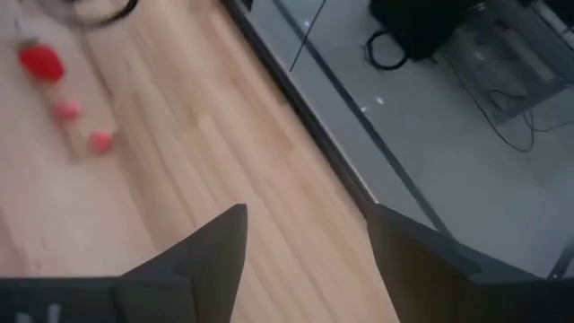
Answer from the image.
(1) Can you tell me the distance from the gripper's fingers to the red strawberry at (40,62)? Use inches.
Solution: 16.4 inches
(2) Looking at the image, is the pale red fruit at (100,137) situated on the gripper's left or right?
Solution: Left
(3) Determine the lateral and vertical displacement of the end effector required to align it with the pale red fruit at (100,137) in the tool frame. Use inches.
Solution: Left 9.1 inches, down 1.5 inches
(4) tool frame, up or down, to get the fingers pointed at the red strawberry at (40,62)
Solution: Up
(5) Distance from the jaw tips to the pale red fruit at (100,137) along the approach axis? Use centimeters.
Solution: 23.8 centimeters
